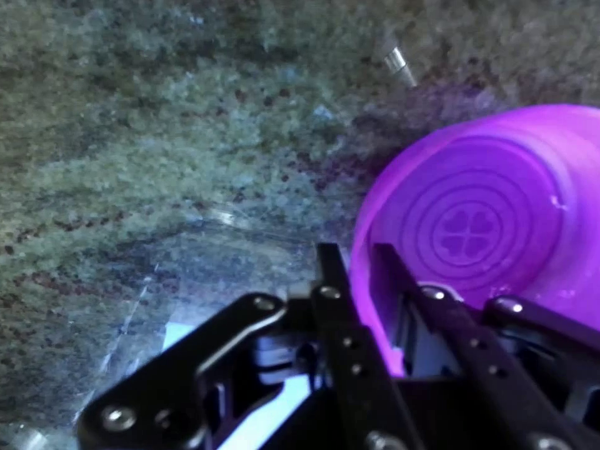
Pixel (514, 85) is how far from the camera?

18.7 centimetres

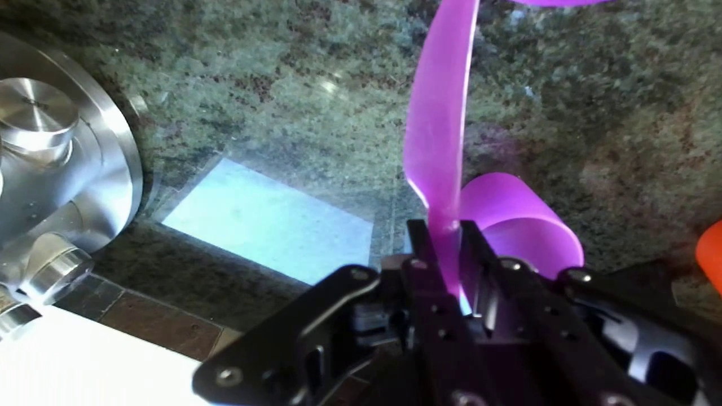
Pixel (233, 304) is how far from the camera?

40.5 centimetres

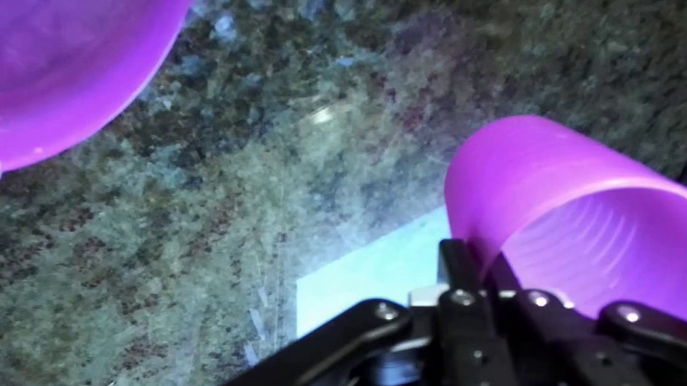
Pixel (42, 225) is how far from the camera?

25.7 centimetres

